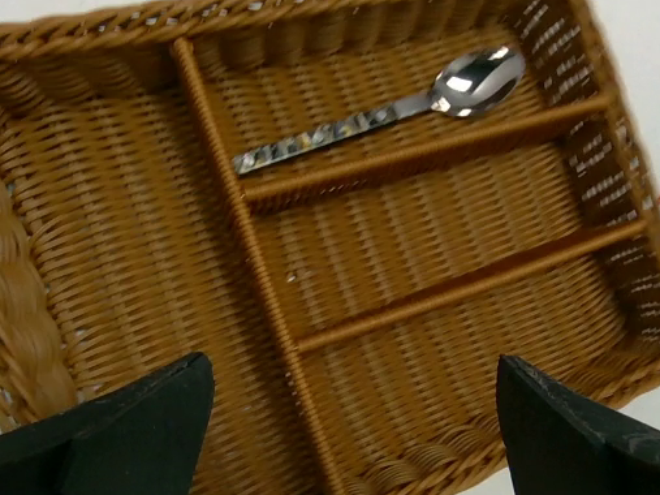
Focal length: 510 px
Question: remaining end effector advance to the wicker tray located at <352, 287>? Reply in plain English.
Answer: Something like 139 mm.

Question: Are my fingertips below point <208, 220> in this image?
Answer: Yes.

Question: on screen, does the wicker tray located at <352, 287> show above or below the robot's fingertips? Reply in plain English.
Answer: In the 2D image, the wicker tray located at <352, 287> is above the robot's fingertips.

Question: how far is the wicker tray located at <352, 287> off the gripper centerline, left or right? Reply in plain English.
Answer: It comes to 8 mm to the left.

